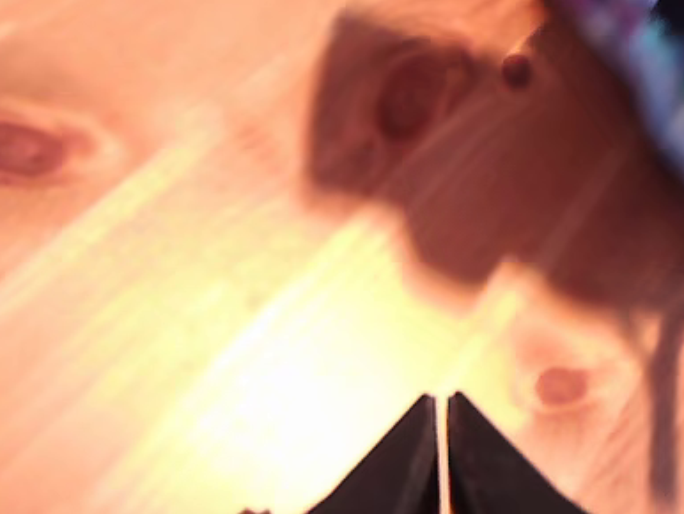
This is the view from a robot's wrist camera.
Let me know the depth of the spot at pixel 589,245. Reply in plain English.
Roughly 24.0 centimetres.
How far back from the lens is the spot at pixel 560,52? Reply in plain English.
The camera is 26.5 centimetres from the spot at pixel 560,52.
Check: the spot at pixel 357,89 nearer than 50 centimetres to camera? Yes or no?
Yes
